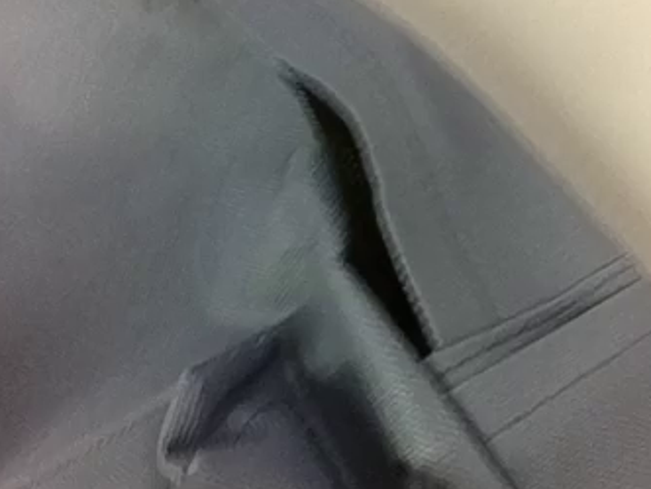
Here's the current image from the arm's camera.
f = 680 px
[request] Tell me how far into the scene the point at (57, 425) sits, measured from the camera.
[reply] Roughly 18.1 centimeters
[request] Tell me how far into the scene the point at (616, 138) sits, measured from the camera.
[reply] Roughly 18.0 centimeters
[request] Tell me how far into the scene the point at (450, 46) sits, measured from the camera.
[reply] Roughly 21.0 centimeters
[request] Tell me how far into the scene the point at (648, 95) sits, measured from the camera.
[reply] Roughly 17.8 centimeters
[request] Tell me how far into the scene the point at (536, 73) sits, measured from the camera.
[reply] Roughly 19.5 centimeters
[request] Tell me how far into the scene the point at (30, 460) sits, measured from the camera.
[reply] Roughly 18.1 centimeters
